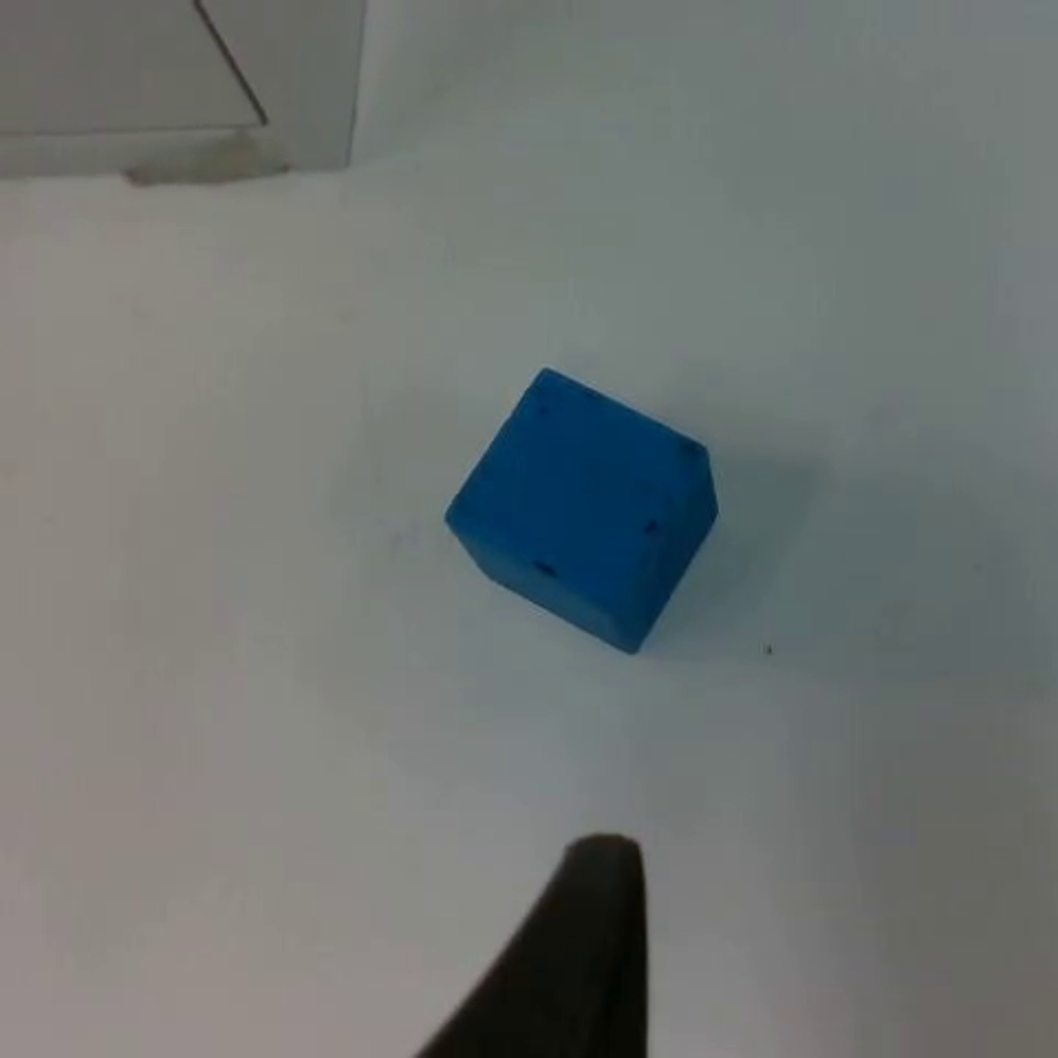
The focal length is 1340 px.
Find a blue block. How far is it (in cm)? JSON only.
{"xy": [585, 541], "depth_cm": 33.0}
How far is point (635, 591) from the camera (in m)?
0.333
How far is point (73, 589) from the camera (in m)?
0.390
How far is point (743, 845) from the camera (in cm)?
35.1
